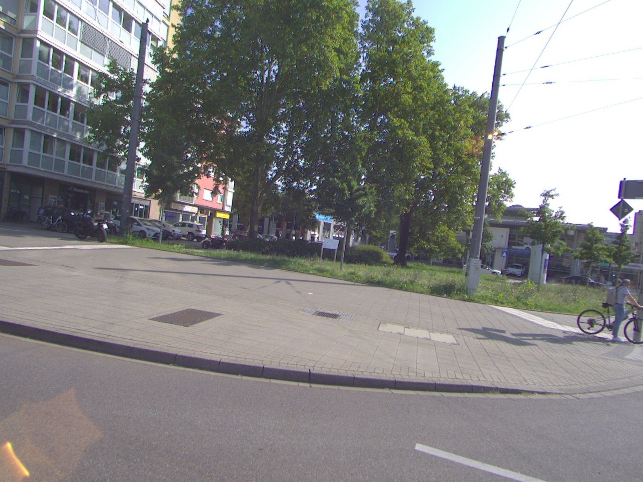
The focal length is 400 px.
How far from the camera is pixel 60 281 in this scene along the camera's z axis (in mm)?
8546

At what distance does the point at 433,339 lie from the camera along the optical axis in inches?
299

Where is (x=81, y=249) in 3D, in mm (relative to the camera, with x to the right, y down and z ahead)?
(-8868, 313, 14690)

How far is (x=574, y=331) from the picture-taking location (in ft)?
35.8

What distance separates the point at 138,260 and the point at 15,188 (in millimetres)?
18887

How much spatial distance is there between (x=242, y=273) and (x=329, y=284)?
3.02 m

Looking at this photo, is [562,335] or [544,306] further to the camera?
[544,306]

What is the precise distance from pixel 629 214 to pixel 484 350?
7.15m

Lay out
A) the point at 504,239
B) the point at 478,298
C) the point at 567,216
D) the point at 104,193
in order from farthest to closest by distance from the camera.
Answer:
1. the point at 504,239
2. the point at 104,193
3. the point at 567,216
4. the point at 478,298

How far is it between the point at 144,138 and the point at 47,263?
14.1m

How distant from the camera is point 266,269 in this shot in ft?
50.6

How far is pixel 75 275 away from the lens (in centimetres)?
979

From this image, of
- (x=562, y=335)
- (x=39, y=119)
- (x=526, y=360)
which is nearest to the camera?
(x=526, y=360)

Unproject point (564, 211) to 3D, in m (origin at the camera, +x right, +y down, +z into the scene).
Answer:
(12.53, -1.43, 20.42)

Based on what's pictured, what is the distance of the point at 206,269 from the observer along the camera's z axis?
44.1ft

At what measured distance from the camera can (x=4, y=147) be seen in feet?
82.0

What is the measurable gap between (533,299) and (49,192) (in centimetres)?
3085

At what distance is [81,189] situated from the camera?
1216 inches

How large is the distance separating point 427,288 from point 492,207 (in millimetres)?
23731

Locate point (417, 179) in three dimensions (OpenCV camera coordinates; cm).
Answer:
(664, -407, 2742)

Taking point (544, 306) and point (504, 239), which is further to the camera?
point (504, 239)

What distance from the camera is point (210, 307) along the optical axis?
7.75 meters

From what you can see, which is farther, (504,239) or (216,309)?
(504,239)
